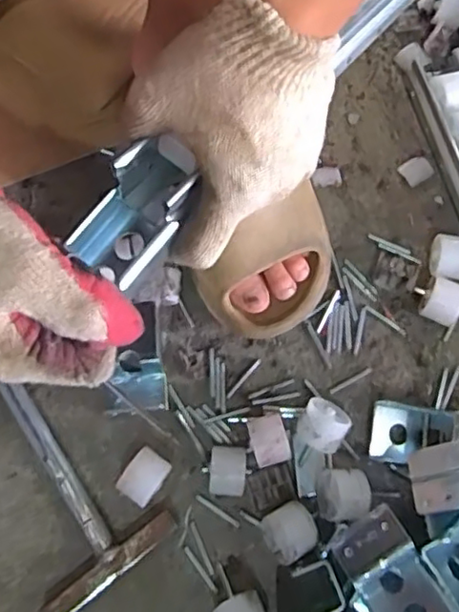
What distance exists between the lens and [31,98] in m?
0.520

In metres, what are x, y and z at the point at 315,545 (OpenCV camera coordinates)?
(0.060, 0.163, 0.452)

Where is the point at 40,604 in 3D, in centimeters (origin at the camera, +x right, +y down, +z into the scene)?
(-13.2, 20.8, 47.7)

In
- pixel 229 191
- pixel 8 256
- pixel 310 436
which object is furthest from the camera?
pixel 310 436

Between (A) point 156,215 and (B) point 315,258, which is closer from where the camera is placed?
(A) point 156,215

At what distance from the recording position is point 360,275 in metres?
0.518

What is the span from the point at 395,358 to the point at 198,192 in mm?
259

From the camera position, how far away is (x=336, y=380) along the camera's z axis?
0.507 meters

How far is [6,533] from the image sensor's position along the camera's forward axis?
1.581ft

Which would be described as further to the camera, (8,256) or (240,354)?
(240,354)

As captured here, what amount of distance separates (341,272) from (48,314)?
29.1cm

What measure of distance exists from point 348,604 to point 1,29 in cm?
52.1

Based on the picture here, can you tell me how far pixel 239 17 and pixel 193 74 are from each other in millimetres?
34

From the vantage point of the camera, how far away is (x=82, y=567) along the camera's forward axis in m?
0.472

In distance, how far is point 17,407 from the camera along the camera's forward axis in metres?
0.486

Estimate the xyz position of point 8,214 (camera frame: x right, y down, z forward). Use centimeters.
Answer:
(-9.9, -4.2, 28.7)

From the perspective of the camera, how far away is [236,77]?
29.0 centimetres

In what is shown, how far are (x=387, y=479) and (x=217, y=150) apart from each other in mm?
303

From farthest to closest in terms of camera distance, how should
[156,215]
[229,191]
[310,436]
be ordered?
[310,436] > [156,215] > [229,191]

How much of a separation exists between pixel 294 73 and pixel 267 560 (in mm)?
345

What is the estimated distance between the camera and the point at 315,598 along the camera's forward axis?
460mm

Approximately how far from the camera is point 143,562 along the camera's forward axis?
0.479 meters

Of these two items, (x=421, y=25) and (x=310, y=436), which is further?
(x=421, y=25)
